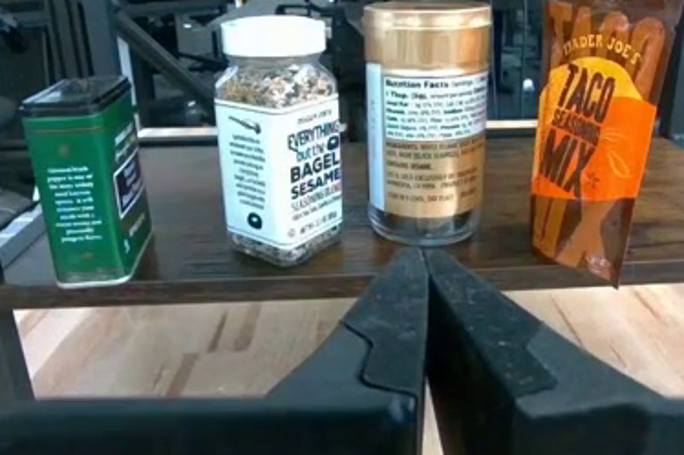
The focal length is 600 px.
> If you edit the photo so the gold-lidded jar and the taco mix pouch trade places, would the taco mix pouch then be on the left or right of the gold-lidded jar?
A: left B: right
A
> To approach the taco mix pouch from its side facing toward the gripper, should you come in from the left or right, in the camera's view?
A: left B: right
A
